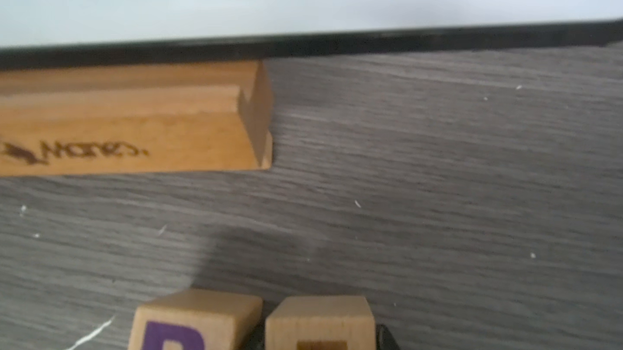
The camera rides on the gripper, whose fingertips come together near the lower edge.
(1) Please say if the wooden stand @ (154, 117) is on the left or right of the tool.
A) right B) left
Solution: B) left
